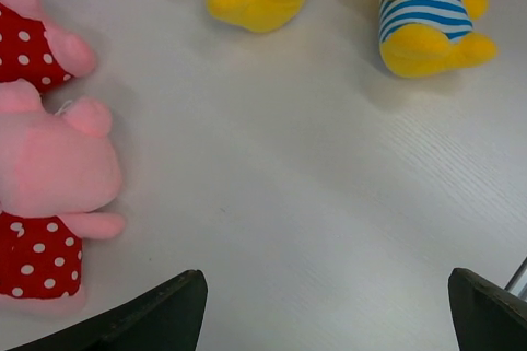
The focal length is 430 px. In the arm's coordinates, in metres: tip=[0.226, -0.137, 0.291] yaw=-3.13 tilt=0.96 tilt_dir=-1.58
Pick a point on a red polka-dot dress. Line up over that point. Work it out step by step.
Red polka-dot dress: at (24, 257)
Where the gripper would land: (321, 270)
Gap right in the image ≈ -0.243 m
Gap up in the image ≈ 0.012 m
Image right, in the arm's axes = (cos(yaw), sin(yaw)) = (cos(-3.13), sin(-3.13)) = (-1.000, -0.012)
Image up, in the arm's axes = (-sin(yaw), cos(yaw)) = (0.012, -1.000)
Move = gap right × image right + gap up × image up = -0.243 × (-1.000, -0.012) + 0.012 × (0.012, -1.000) = (0.243, -0.009) m
New position = tip + move = (0.226, -0.137) + (0.243, -0.009) = (0.469, -0.146) m
Distance to move = √(0.243² + (-0.009)²) = 0.243 m
Lined up to begin with (within 0.02 m)? 0.243 ≥ 0.02, so no
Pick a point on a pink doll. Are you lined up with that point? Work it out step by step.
Pink doll: at (46, 167)
Where the gripper would land: (321, 270)
Gap right in the image ≈ -0.219 m
Gap up in the image ≈ 0.083 m
Image right, in the arm's axes = (cos(yaw), sin(yaw)) = (cos(-3.13), sin(-3.13)) = (-1.000, -0.012)
Image up, in the arm's axes = (-sin(yaw), cos(yaw)) = (0.012, -1.000)
Move = gap right × image right + gap up × image up = -0.219 × (-1.000, -0.012) + 0.083 × (0.012, -1.000) = (0.220, -0.080) m
New position = tip + move = (0.226, -0.137) + (0.220, -0.080) = (0.446, -0.217) m
Distance to move = √(0.220² + (-0.080)²) = 0.234 m
Lined up (within 0.02 m)? 0.234 ≥ 0.02, so no
